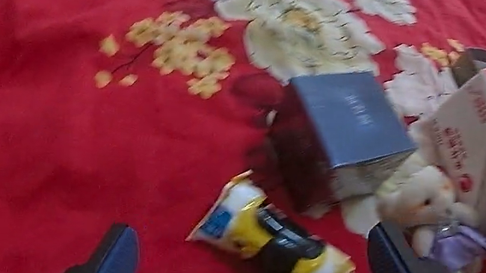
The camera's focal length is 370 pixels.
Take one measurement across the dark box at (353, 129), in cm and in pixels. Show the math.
True span: about 9.4 cm
Edges: (276, 152), (399, 116)
Span in pixels = sqrt((399 - 276)^2 + (152 - 116)^2) = 128 px
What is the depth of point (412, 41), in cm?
39.9
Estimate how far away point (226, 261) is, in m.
0.227
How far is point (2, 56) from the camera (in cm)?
25.5
